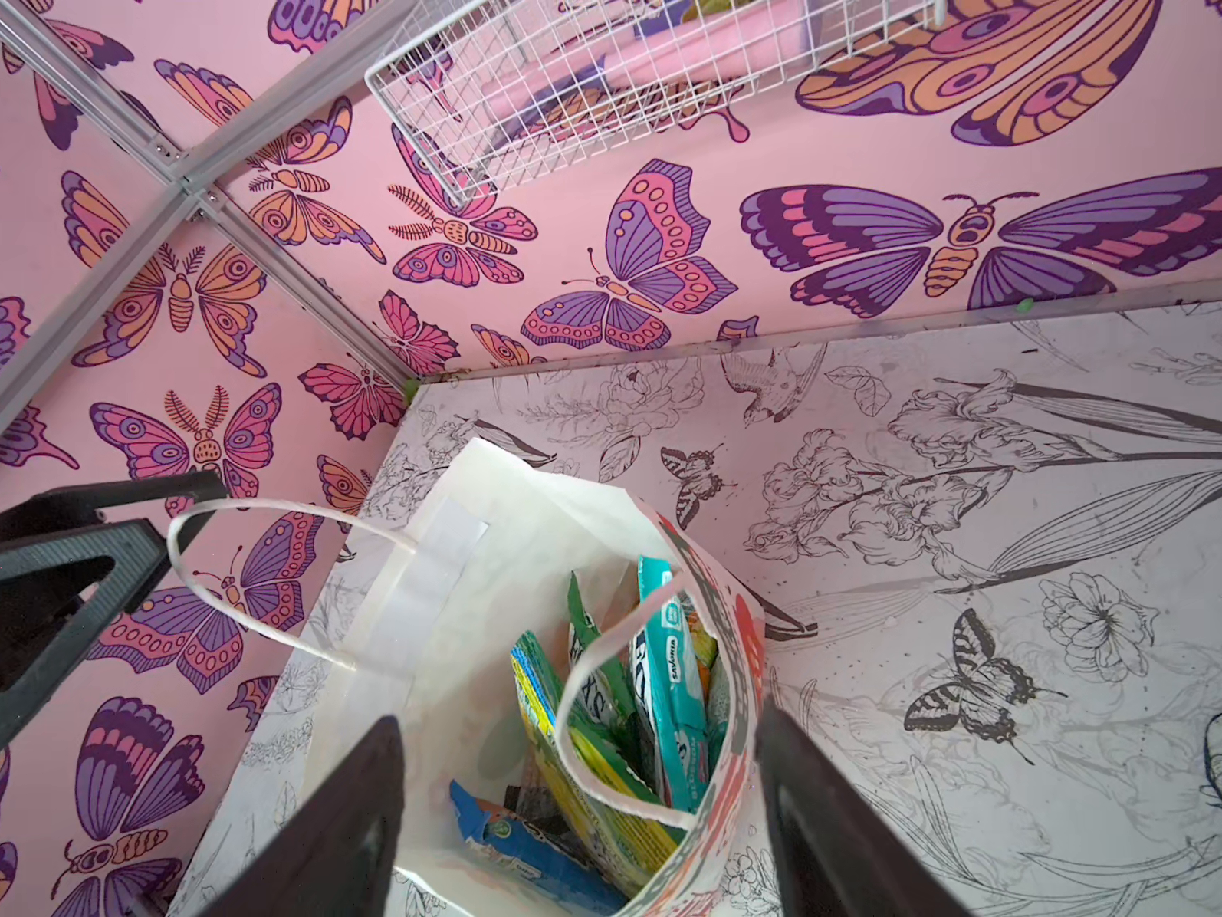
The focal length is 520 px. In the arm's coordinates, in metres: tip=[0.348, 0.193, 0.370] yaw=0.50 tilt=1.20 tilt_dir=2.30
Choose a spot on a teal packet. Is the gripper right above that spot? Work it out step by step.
Teal packet: at (665, 662)
Going straight down, the gripper lands at: (842, 848)
Error right in the picture ≈ -0.042 m
Error up in the picture ≈ 0.067 m
Picture right, in the arm's axes = (cos(yaw), sin(yaw)) = (cos(0.50), sin(0.50)) = (0.878, 0.479)
Picture up, in the arm's axes = (-sin(yaw), cos(yaw)) = (-0.479, 0.878)
Move = error right * picture right + error up * picture up = -0.042 * (0.878, 0.479) + 0.067 * (-0.479, 0.878) = (-0.069, 0.039) m
Target = tip + move = (0.348, 0.193) + (-0.069, 0.039) = (0.279, 0.232) m
Distance to move = sqrt((-0.069)^2 + 0.039^2) = 0.079 m
Lined up (within 0.02 m)? 0.079 >= 0.02, so no
